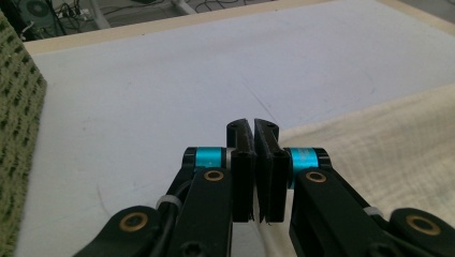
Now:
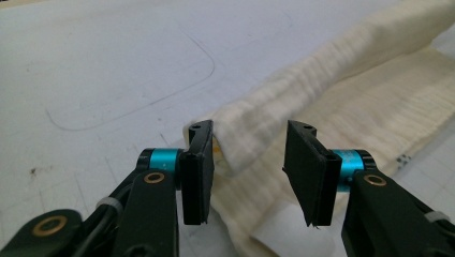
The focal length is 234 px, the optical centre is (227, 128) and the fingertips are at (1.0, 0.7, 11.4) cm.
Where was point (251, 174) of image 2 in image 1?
out of view
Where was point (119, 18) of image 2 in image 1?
[181, 67]
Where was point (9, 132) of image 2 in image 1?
[56, 215]
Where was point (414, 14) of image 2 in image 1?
out of view
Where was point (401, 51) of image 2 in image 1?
out of view
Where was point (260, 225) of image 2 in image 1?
out of view
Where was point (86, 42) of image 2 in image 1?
[145, 95]
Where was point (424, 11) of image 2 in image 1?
out of view
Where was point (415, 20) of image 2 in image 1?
out of view
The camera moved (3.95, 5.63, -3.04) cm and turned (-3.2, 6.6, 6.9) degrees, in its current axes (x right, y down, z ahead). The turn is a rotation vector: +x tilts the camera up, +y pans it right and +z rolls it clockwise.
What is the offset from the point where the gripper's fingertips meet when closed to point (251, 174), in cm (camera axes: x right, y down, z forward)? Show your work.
Match in image 1: out of view, so can't triangulate
Estimated depth ≈ 14.8 cm
Right of the camera = (x − centre x) × depth / focal length = (251 − 227) × 14.8 / 234 = 1.5 cm
Down from the camera = (y − centre y) × depth / focal length = (174 − 128) × 14.8 / 234 = 2.9 cm
Offset = (right, down, depth) − fingertips = (1.5, 2.9, 14.8) − (1.0, 0.7, 11.4) = (0.5, 2.2, 3.4) cm
Would closing now pinch that exact spot? no
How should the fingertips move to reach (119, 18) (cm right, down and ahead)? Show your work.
Match in image 1: (181, 67)
Lens distortion: small
With the camera's turn undone = (181, 67) rotated by (3.2, -6.6, -6.9) degrees = (143, 59)
Shift in y = 59 − 18 = 41 px
Pixels from centre = 59 − 128 = -69 px
Depth = (focal length × move down − pixels from centre × move ahead) / shift = (234 × 5.63 − (-69) × (-3.04)) / 41 = (1317.42 − 209.76) / 41 = 1107.66 / 41 = 27.0 cm
Right of the camera ≈ -12.7 cm
Down from the camera ≈ -12.9 cm
Offset = (right, down, depth) − fingertips = (-12.7, -12.9, 27.0) − (1.0, 0.7, 11.4) = (-13.7, -13.6, 15.6) cm
Would closing now pinch that exact spot? no
